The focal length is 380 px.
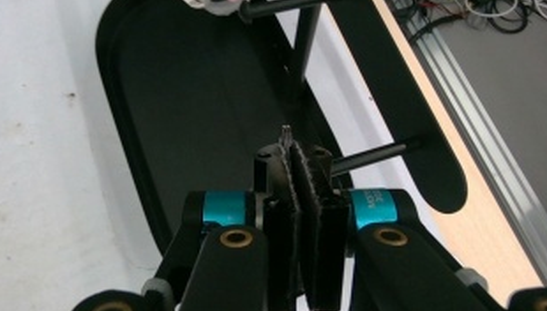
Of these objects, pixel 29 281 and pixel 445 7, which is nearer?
pixel 29 281

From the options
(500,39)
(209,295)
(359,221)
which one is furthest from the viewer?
(500,39)

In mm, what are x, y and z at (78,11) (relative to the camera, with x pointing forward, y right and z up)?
(348, -182, 135)

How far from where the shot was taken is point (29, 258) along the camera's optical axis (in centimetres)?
27.8

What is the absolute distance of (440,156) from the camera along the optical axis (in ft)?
0.42

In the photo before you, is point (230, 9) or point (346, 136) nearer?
point (230, 9)

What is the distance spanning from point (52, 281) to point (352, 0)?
27.8 cm

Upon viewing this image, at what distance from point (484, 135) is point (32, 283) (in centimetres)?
113.5

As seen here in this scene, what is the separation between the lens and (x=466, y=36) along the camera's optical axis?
1.19 m

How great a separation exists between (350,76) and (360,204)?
282 mm

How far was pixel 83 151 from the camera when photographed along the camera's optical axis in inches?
12.11

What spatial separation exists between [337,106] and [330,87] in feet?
0.06

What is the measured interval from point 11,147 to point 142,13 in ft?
0.54

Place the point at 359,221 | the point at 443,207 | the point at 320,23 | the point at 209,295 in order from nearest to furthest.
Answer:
the point at 209,295 < the point at 359,221 < the point at 443,207 < the point at 320,23

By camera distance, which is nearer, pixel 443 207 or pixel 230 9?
pixel 443 207

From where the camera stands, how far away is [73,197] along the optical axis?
0.29 m

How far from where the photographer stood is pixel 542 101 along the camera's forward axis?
1.15 m

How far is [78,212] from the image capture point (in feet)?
0.96

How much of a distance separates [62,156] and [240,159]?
0.15 m

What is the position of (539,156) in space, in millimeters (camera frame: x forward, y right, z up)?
(1095, 727, -3)

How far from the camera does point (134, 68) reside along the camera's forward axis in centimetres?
33.4

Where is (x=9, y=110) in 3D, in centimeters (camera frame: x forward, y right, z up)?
(31.2, -22.5, 3.9)

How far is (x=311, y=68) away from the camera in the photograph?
0.35 m
